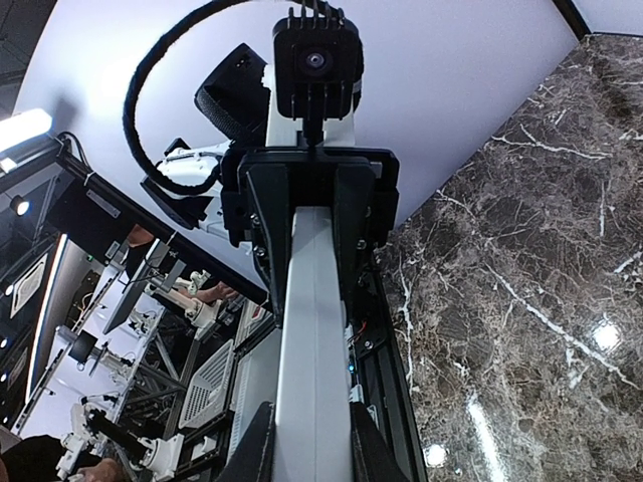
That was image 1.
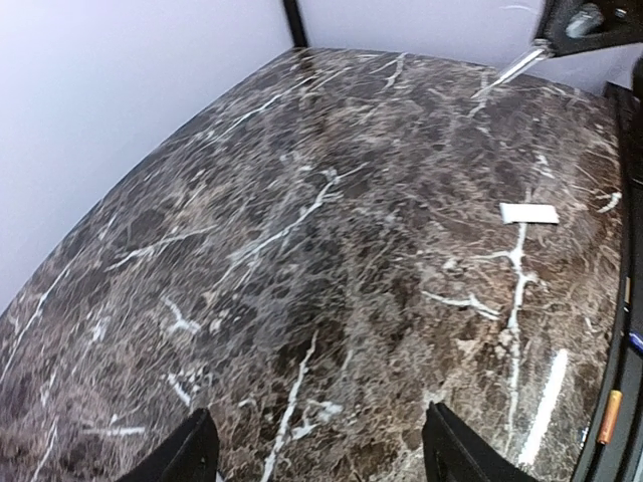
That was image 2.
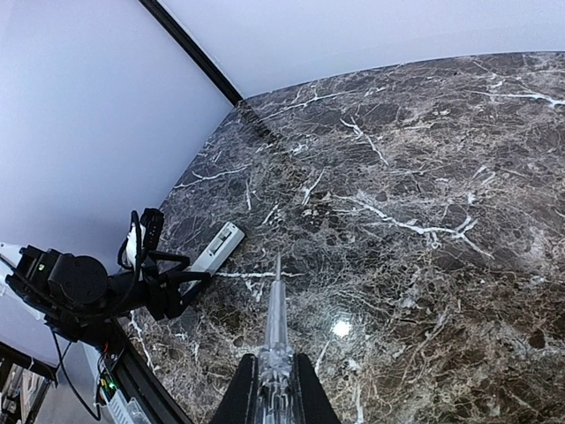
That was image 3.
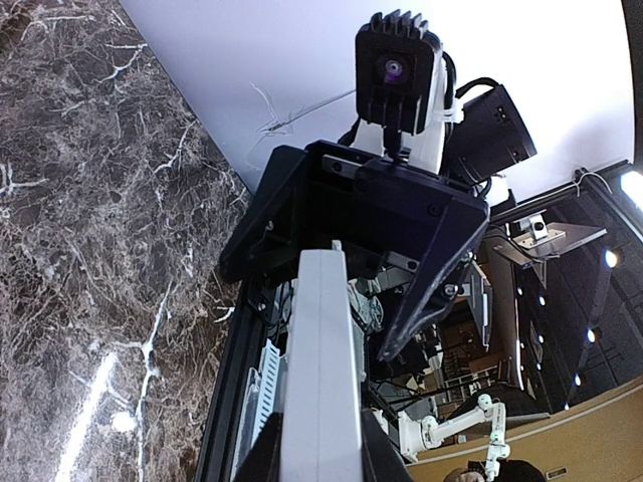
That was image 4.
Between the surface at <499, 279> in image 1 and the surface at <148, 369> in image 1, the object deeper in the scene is the surface at <148, 369> in image 1.
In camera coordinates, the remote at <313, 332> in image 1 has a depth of 10 cm.
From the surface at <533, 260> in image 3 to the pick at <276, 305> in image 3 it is 26 cm.
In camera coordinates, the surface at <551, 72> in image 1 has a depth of 57 cm.
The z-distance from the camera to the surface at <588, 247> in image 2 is 27 cm.
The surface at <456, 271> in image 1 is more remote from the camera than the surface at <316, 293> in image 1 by 37 cm.
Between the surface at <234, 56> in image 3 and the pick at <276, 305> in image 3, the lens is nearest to the pick at <276, 305> in image 3.
